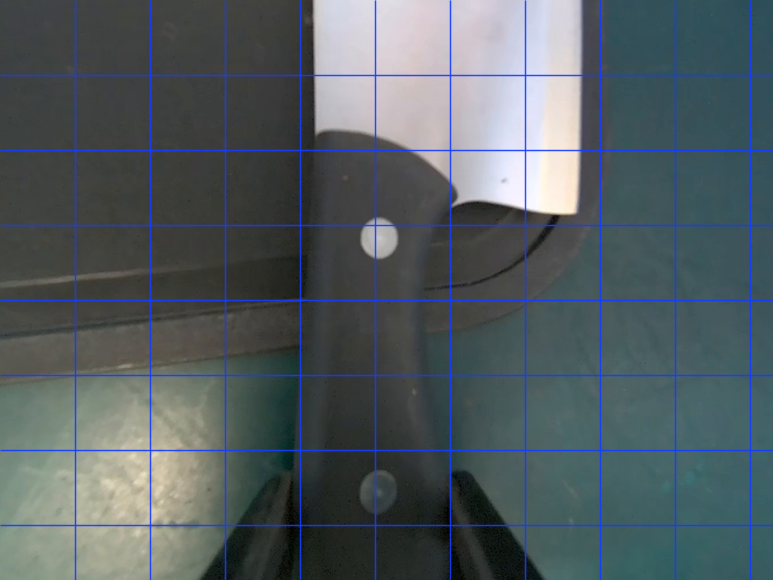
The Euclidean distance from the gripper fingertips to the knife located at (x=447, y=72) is 104 millimeters.
